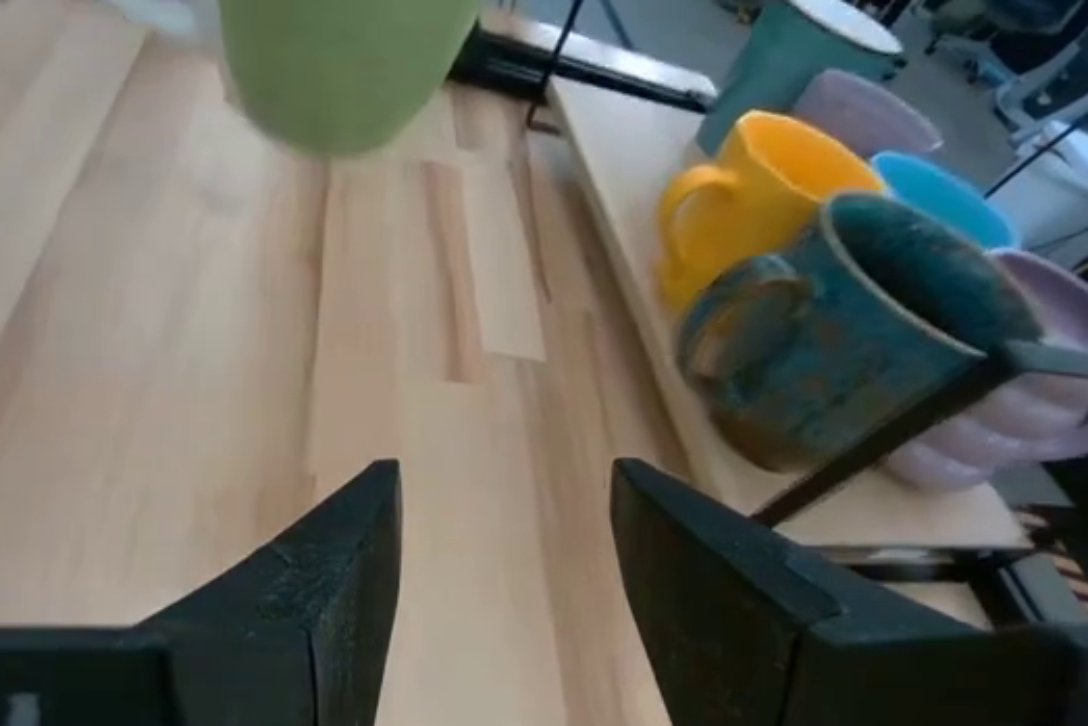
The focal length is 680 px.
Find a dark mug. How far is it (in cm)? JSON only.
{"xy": [837, 323], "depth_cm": 26.0}
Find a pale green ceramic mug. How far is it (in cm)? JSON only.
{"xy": [333, 55], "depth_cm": 16.3}
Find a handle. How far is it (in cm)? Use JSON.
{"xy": [762, 273], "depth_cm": 25.6}
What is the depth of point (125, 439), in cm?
28.6
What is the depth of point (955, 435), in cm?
32.2
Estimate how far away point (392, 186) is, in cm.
46.0
